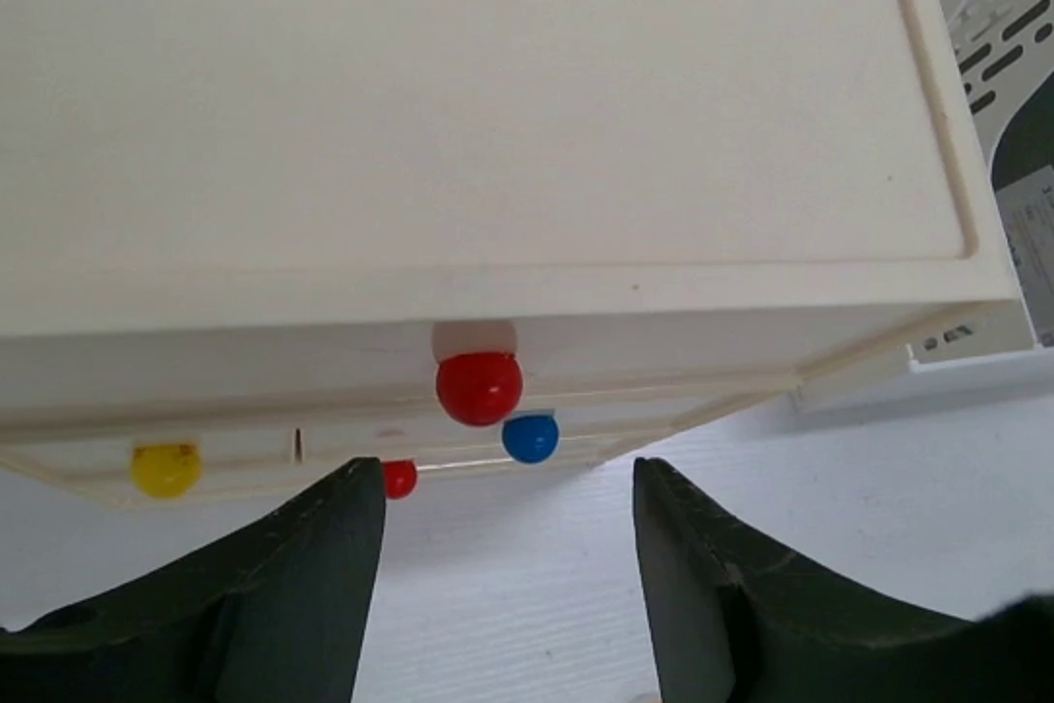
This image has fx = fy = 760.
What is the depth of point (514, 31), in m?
0.145
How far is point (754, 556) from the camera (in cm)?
9.2
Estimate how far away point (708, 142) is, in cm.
15.2
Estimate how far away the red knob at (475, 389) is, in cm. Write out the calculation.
True size ≈ 1.9 cm
Endpoints: (436, 389), (522, 389)
Size in pixels = 522 - 436 = 86 px
Depth = focal length * true size / size in pixels = 760 * 1.9 / 86 = 16.8 cm
